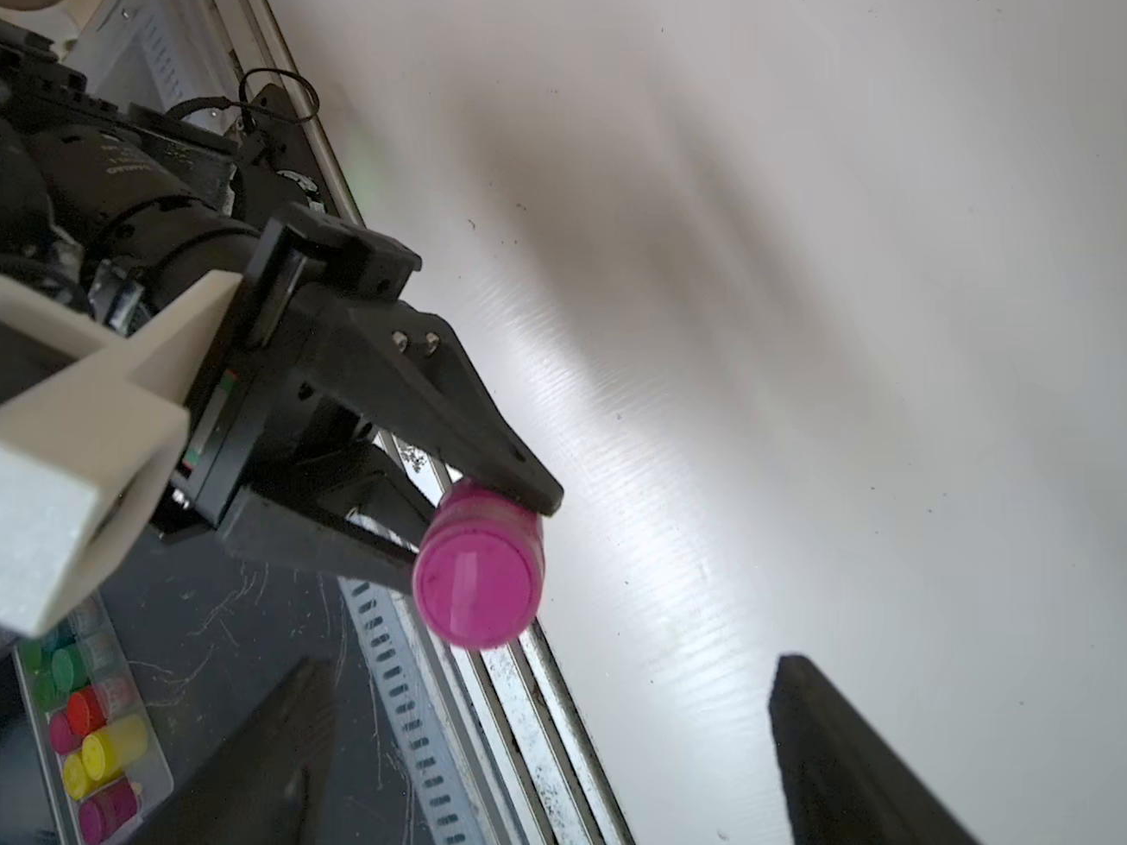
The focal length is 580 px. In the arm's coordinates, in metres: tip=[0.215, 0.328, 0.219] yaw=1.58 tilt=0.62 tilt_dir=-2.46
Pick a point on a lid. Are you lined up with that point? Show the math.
Lid: pixel (469, 584)
Spot straight below the gripper: (716, 482)
Gap right in the picture ≈ -0.038 m
Gap up in the picture ≈ 0.000 m
Picture right, in the arm's axes = (cos(yaw), sin(yaw)) = (cos(1.58), sin(1.58)) = (-0.009, 1.000)
Picture up, in the arm's axes = (-sin(yaw), cos(yaw)) = (-1.000, -0.009)
Move = gap right · picture right + gap up · picture up = -0.038 · (-0.009, 1.000) + 0.000 · (-1.000, -0.009) = (0.000, -0.038) m
Target = tip + move = (0.215, 0.328) + (0.000, -0.038) = (0.215, 0.290) m
Length of the move = √(0.000² + (-0.038)²) = 0.038 m
Lined up (within 0.02 m)? 0.038 ≥ 0.02, so no
